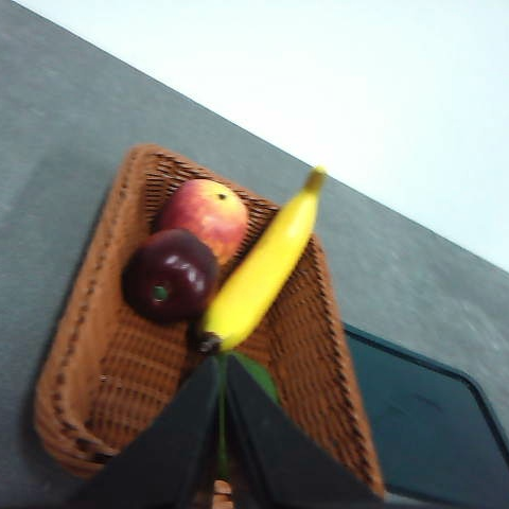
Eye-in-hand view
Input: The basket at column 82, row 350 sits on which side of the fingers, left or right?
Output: left
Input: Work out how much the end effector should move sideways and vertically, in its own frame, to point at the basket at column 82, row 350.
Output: left: 70 mm / down: 57 mm
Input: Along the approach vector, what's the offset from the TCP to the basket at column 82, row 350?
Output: 102 mm
